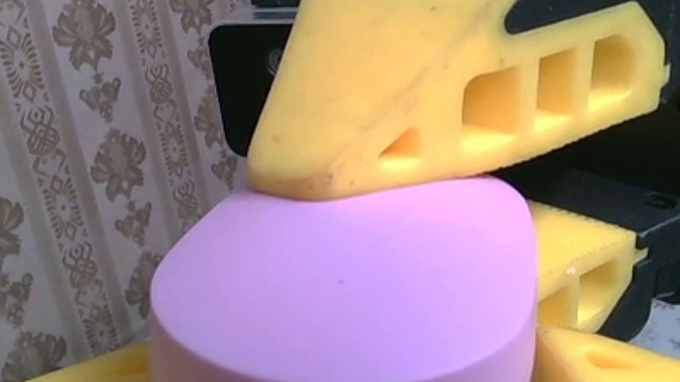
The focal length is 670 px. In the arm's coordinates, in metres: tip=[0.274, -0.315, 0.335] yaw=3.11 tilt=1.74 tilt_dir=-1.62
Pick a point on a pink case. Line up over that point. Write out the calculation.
Pink case: at (336, 302)
Spot straight below the gripper: (371, 358)
Error right in the picture ≈ 0.000 m
Error up in the picture ≈ -0.024 m (measured in the arm's xy plane; from this camera angle, the point appears above the landing spot)
Picture right, in the arm's axes = (cos(yaw), sin(yaw)) = (cos(3.11), sin(3.11)) = (-1.000, 0.032)
Picture up, in the arm's axes = (-sin(yaw), cos(yaw)) = (-0.032, -1.000)
Move = error right × picture right + error up × picture up = 0.000 × (-1.000, 0.032) + (-0.024) × (-0.032, -1.000) = (0.001, 0.024) m
New position = tip + move = (0.274, -0.315) + (0.001, 0.024) = (0.275, -0.291) m
Length of the move = √(0.001² + 0.024²) = 0.024 m
Lined up already (within 0.02 m)? 0.024 ≥ 0.02, so no
